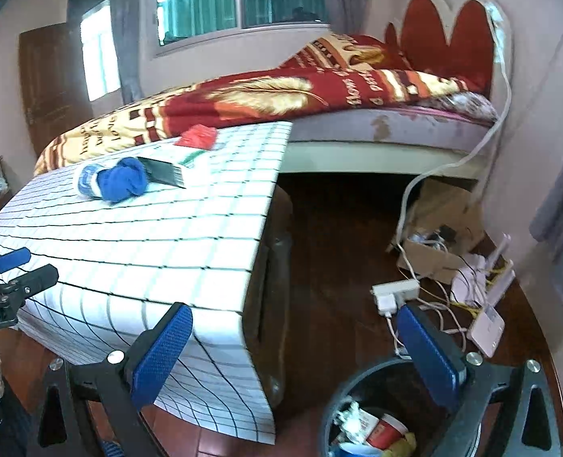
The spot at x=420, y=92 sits 53.2 cm from the camera.
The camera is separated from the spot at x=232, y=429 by 38.7 cm.
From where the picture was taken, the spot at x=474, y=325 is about 46.1 cm away.
